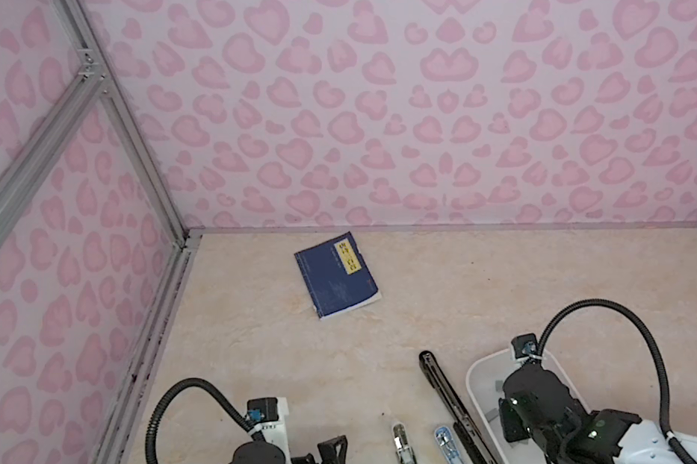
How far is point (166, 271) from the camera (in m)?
1.229
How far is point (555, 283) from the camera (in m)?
1.138
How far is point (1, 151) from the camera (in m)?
0.772
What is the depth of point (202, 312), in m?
1.105
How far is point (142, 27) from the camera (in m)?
0.925
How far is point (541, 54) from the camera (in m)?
0.973
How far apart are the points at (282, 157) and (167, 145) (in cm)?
22.1
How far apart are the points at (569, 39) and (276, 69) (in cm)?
51.0
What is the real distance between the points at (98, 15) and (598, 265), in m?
1.019
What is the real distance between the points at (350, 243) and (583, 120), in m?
0.525
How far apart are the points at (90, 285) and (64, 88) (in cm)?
32.4
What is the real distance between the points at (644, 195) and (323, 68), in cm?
71.8
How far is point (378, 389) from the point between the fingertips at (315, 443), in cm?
19.9
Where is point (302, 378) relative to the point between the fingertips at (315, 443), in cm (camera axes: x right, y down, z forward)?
-6.1, -5.8, 20.0
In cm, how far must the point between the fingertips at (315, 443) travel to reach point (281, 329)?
31.8
